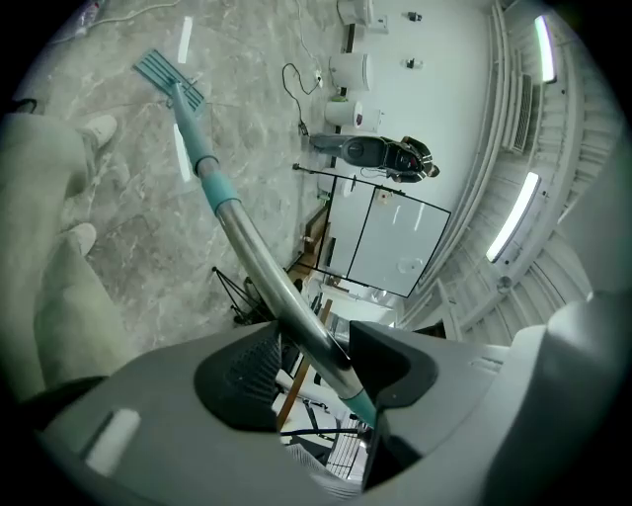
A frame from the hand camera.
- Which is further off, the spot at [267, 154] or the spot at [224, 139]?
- The spot at [267, 154]
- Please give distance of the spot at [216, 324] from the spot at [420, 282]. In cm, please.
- Approx. 364.0 centimeters
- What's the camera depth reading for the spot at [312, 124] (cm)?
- Approx. 136.5 centimeters
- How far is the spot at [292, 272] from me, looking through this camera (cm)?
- Approx. 198.2 centimeters
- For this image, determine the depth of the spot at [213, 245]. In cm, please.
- Approx. 77.8 centimeters
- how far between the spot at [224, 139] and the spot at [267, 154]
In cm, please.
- Approx. 39.0 centimeters
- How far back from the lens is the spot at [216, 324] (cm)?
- Approx. 94.5 centimeters
